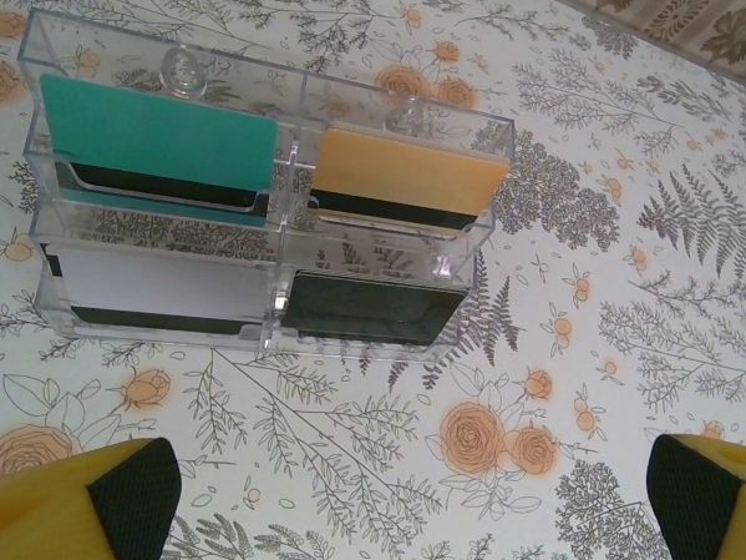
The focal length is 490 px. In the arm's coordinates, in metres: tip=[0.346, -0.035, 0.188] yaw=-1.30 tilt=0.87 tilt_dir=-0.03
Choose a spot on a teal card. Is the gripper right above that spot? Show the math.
Teal card: at (103, 127)
Going straight down, the gripper lands at: (299, 465)
Offset right in the image: about -0.095 m
Offset up in the image: about 0.123 m
Image right, in the arm's axes = (cos(yaw), sin(yaw)) = (cos(-1.30), sin(-1.30)) = (0.267, -0.964)
Image up, in the arm's axes = (-sin(yaw), cos(yaw)) = (0.964, 0.267)
Move = offset right * image right + offset up * image up = -0.095 * (0.267, -0.964) + 0.123 * (0.964, 0.267) = (0.093, 0.124) m
Goal = tip + move = (0.346, -0.035) + (0.093, 0.124) = (0.439, 0.089) m
Length of the move = sqrt(0.093^2 + 0.124^2) = 0.155 m
Lined up (within 0.02 m)? 0.155 >= 0.02, so no
